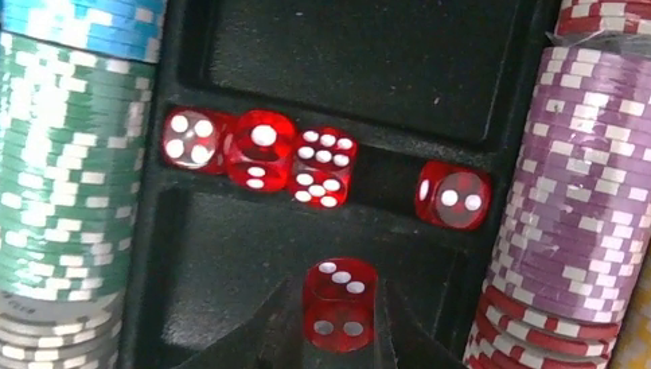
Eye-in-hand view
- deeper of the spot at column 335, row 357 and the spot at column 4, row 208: The spot at column 335, row 357.
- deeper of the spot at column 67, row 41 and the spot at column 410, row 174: The spot at column 410, row 174.
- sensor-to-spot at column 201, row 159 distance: 0.170 meters.
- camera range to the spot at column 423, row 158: 0.176 meters.
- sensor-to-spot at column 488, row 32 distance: 0.178 meters.
